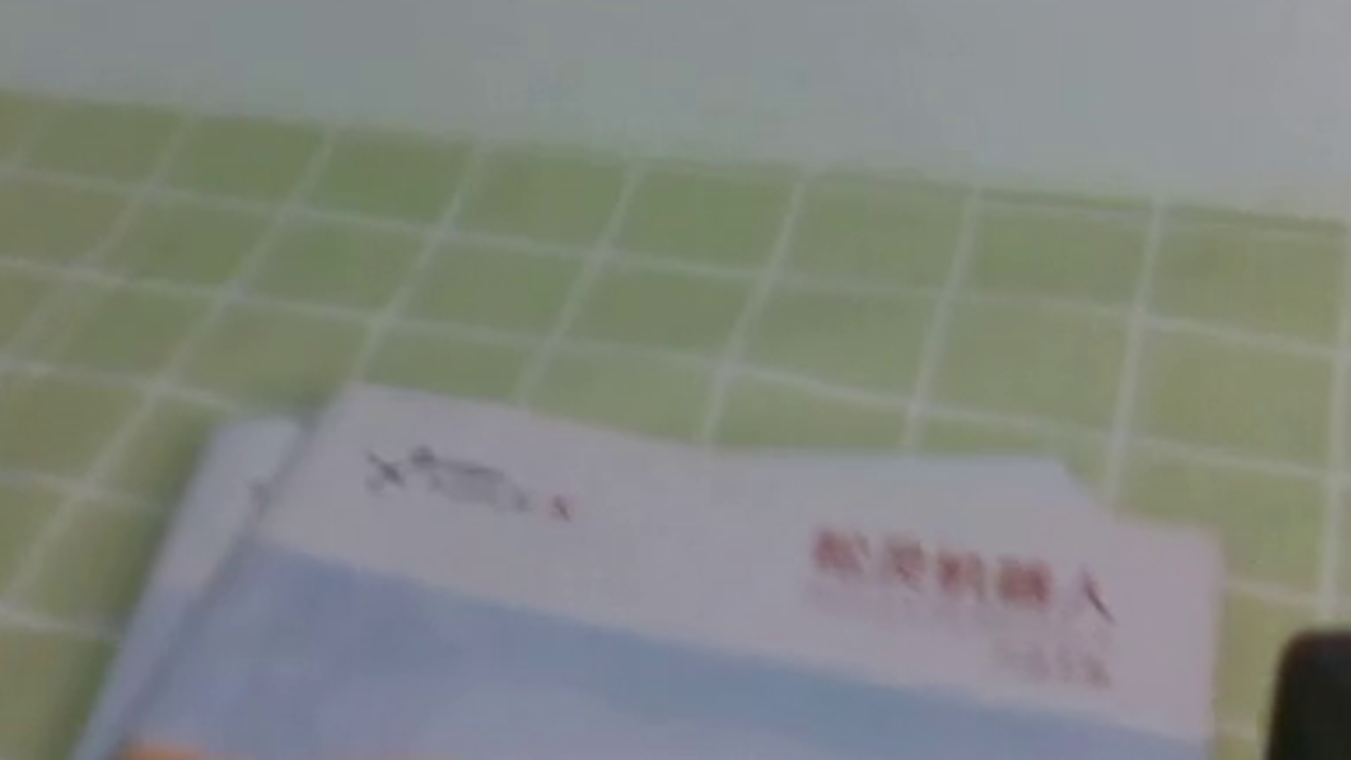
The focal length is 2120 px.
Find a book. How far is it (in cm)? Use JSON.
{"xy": [551, 716], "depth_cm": 45.1}
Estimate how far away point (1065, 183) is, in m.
0.593
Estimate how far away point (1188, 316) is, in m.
0.542
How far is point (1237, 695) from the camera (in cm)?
44.5
